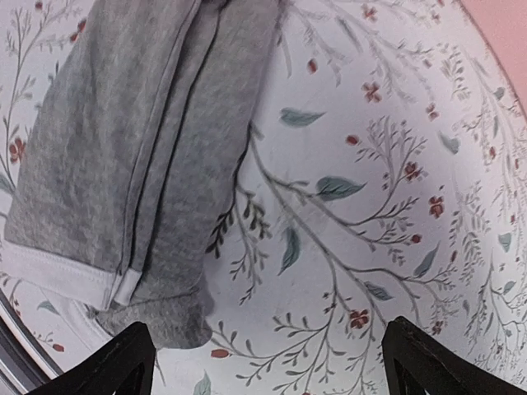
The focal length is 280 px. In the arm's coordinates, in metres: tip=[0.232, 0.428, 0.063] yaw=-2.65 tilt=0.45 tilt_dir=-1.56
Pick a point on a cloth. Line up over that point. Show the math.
Cloth: at (143, 72)
Spot straight below the gripper: (245, 287)
Error right in the image ~ -0.048 m
Error up in the image ~ 0.111 m
Image right, in the arm's axes = (cos(yaw), sin(yaw)) = (cos(-2.65), sin(-2.65)) = (-0.882, -0.472)
Image up, in the arm's axes = (-sin(yaw), cos(yaw)) = (0.472, -0.882)
Move = error right * image right + error up * image up = -0.048 * (-0.882, -0.472) + 0.111 * (0.472, -0.882) = (0.095, -0.075) m
Target = tip + move = (0.232, 0.428) + (0.095, -0.075) = (0.327, 0.353) m
Length of the move = sqrt(0.095**2 + (-0.075)**2) = 0.121 m
Lined up before moving (within 0.02 m)? 0.121 >= 0.02, so no
